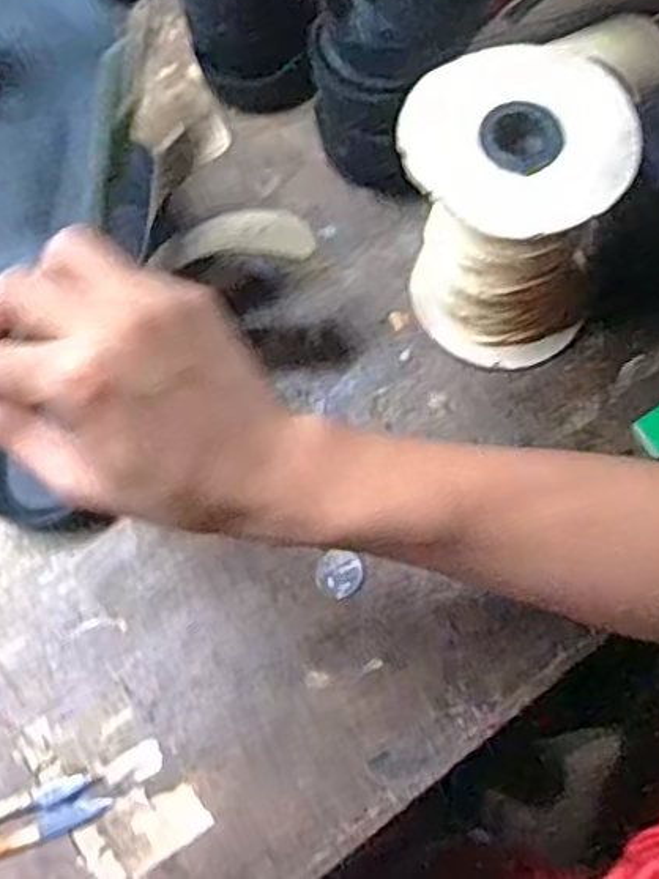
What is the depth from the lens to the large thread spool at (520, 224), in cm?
47.4
